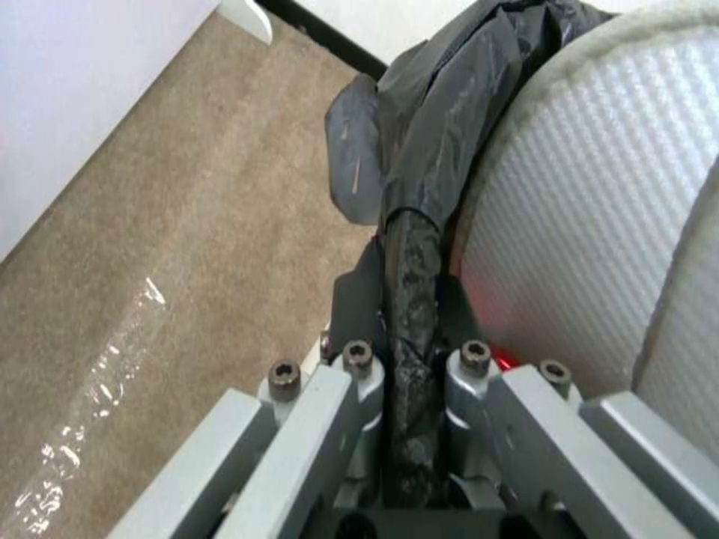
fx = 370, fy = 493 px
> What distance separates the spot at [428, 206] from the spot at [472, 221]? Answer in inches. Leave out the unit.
1.7
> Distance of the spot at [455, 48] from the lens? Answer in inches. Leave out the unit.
4.8
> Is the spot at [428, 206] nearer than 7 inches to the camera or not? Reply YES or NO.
YES
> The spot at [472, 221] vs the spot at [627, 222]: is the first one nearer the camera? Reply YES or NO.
NO
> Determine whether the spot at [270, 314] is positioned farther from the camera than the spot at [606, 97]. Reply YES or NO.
YES
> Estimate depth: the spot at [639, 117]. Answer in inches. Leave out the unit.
4.4
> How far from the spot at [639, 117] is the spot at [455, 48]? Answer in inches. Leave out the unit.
2.3
